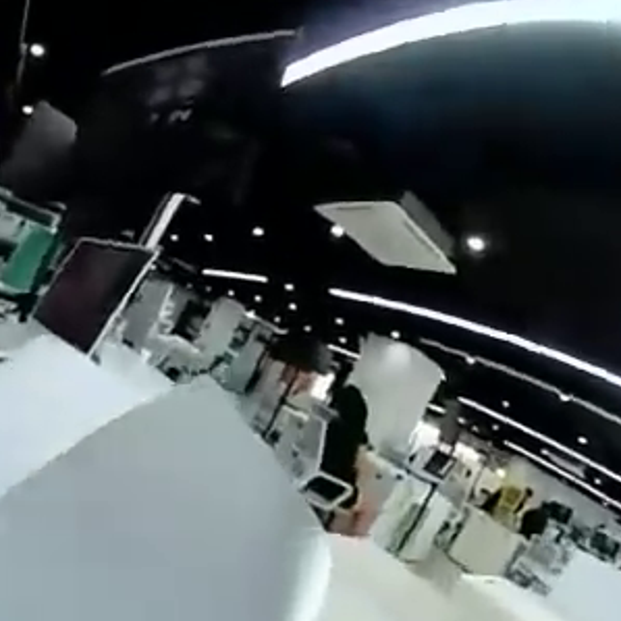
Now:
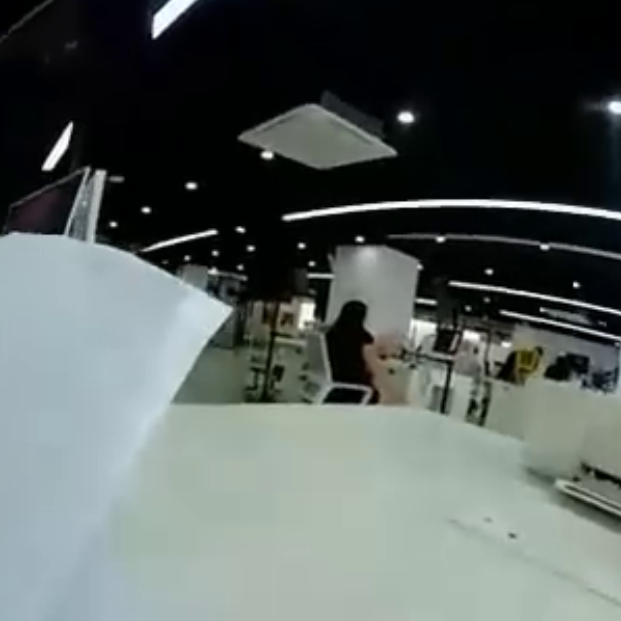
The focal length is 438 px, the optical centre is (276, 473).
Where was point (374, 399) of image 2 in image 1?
[351, 500]
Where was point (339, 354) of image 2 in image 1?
[334, 445]
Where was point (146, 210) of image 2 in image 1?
[208, 238]
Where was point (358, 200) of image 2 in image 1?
[405, 300]
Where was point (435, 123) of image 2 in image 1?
[501, 258]
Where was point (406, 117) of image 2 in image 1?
[476, 243]
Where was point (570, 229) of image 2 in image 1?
[594, 389]
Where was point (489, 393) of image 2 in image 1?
[465, 519]
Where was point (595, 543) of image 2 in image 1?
out of view
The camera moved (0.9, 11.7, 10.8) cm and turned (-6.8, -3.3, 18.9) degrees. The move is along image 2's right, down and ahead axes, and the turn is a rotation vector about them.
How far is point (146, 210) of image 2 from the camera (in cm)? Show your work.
In image 1: (208, 238)
Lens distortion: too large to triangulate
Depth ≈ 478.5 cm
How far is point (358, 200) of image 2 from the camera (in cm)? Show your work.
In image 1: (405, 300)
Lens distortion: too large to triangulate
Depth ≈ 421.3 cm
